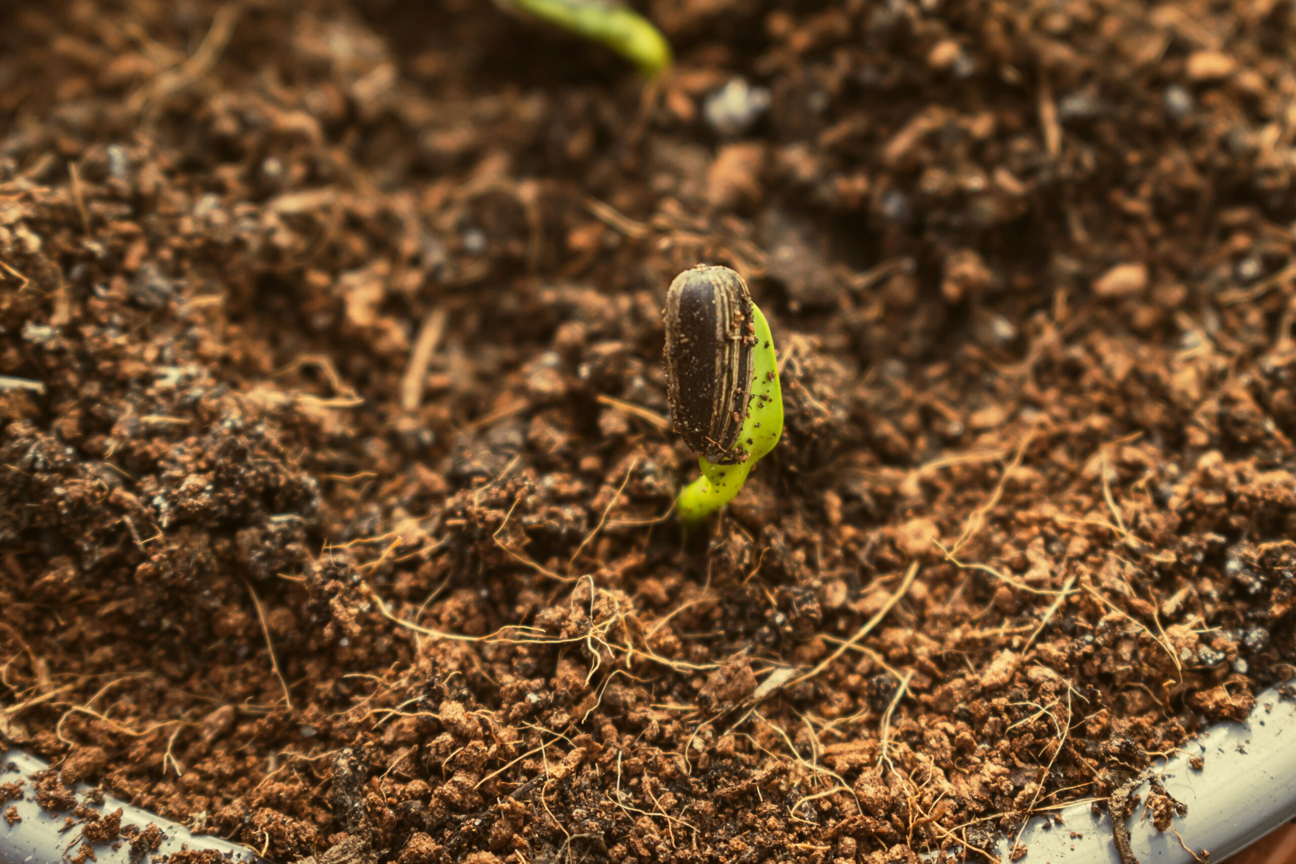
the depth at the sprouting seed located at column 720, row 383? Answer: 7.2 centimeters.
How far is the point at column 46, row 39 from me, looking through this camera? Answer: 11.0 centimeters.
How much distance lies between the thin twig in soil located at column 864, row 627 and the sprouting seed located at column 720, row 383, point to point? Answer: 2.4 centimeters.
Which one is farther, camera-wise: the point at column 356, row 81 or the thin twig in soil located at column 864, row 627? Answer: The point at column 356, row 81.
Work out how far the point at column 786, row 664 is from the camera's viewpoint. Answer: 8.1 centimeters.
Estimate how far from the lens the point at column 966, row 388 is. Answer: 9.6 centimeters.
